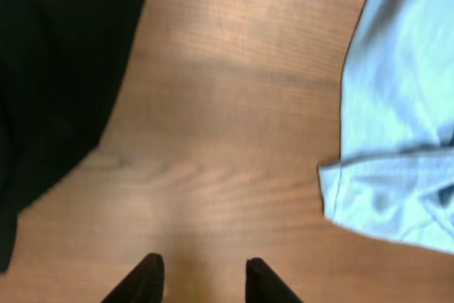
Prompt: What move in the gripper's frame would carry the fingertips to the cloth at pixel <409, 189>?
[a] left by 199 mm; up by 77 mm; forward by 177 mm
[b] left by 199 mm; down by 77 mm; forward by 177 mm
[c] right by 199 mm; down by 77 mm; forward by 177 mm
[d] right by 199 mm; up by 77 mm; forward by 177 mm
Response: [c] right by 199 mm; down by 77 mm; forward by 177 mm

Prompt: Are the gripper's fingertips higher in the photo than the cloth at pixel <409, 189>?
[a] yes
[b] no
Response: [b] no

